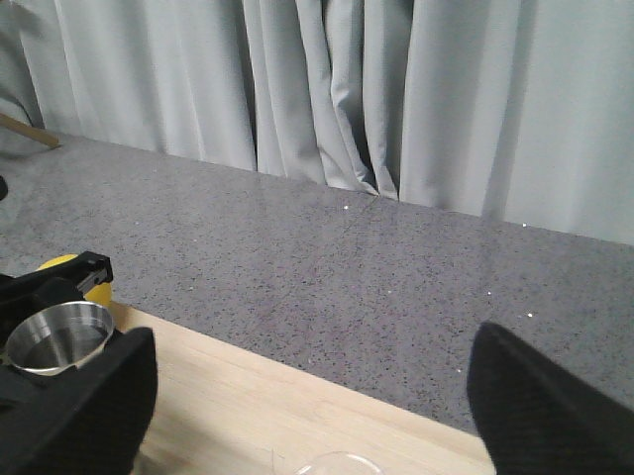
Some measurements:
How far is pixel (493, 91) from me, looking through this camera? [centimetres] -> 55.6 centimetres, roughly.
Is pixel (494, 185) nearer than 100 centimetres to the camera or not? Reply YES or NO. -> YES
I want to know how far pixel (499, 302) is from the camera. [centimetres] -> About 46.1 centimetres from the camera.
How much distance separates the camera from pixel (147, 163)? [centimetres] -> 79.2 centimetres or so.
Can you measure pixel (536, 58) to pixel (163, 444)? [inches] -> I'd say 19.9 inches.
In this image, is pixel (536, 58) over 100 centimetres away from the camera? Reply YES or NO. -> NO
